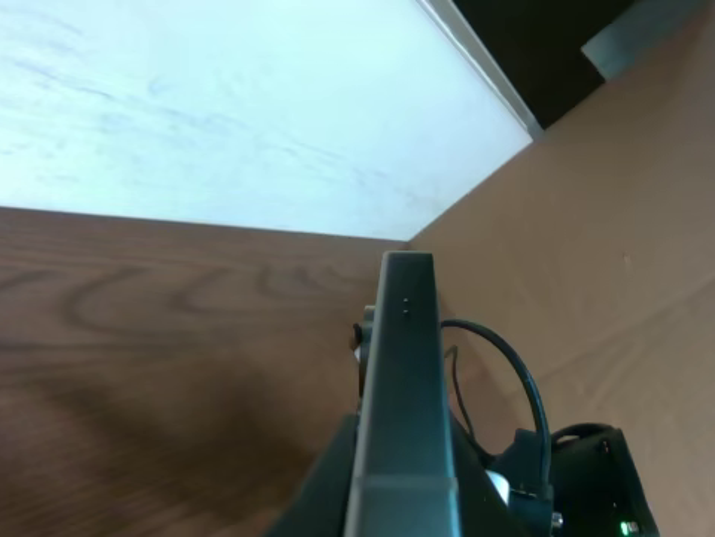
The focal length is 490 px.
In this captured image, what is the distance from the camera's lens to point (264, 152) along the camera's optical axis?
54.7cm

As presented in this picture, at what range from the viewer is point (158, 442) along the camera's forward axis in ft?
1.323

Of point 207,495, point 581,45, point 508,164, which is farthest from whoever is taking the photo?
point 508,164

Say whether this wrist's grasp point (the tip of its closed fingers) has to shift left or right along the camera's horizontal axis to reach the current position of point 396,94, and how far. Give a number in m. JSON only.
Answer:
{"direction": "right", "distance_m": 0.041}

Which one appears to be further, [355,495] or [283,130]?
[283,130]

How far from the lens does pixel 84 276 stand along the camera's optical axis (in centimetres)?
44.5

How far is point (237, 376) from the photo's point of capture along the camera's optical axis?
0.507 m

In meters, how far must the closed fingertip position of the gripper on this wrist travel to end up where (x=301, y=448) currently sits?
0.452

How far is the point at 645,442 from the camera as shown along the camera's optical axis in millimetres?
842

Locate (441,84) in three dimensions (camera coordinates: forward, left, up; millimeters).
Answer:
(603, -107, 232)

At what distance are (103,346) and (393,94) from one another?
0.402 meters

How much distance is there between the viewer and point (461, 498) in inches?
2.39

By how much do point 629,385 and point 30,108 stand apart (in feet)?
3.110

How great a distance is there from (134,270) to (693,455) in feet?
3.047

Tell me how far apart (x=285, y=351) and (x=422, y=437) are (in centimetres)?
53.1

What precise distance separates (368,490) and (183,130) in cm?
45.1

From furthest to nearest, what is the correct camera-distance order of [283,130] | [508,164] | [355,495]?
[508,164] > [283,130] > [355,495]

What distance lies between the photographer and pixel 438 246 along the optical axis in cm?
106.6

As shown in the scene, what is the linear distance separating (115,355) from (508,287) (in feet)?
2.491

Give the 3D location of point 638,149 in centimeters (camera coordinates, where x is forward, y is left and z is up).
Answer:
(83.2, -50.9, 21.5)

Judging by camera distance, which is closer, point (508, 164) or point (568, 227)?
point (568, 227)

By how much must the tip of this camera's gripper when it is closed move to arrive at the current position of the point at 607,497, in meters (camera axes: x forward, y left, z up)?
(0.138, -0.119, -0.082)

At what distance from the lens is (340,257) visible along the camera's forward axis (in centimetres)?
84.1

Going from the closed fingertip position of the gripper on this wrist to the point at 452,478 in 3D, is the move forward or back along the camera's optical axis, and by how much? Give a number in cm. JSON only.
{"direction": "back", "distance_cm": 3.2}

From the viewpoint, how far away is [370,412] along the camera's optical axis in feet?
0.249

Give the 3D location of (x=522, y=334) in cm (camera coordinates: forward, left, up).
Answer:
(96.6, -33.8, -13.6)

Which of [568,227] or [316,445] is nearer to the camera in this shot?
[316,445]
